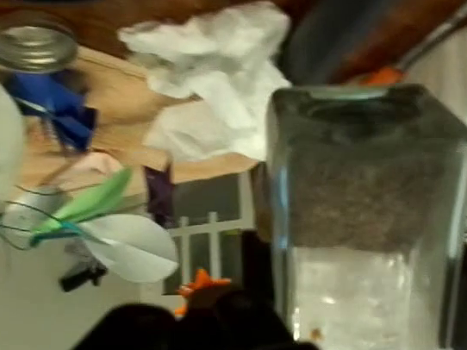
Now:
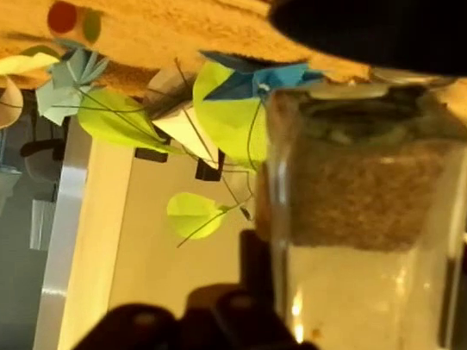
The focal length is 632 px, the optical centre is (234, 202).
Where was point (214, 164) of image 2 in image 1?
out of view
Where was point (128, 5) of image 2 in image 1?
out of view
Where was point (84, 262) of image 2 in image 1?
out of view
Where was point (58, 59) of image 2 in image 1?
out of view
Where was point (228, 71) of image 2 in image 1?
out of view
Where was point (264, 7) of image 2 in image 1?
out of view
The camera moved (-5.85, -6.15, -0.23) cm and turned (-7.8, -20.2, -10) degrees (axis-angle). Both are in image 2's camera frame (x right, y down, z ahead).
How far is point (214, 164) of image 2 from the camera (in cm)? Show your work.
In image 1: out of view, so can't triangulate
Depth ~ 49.9 cm
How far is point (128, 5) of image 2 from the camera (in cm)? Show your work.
In image 1: out of view, so can't triangulate
Depth ~ 28.3 cm
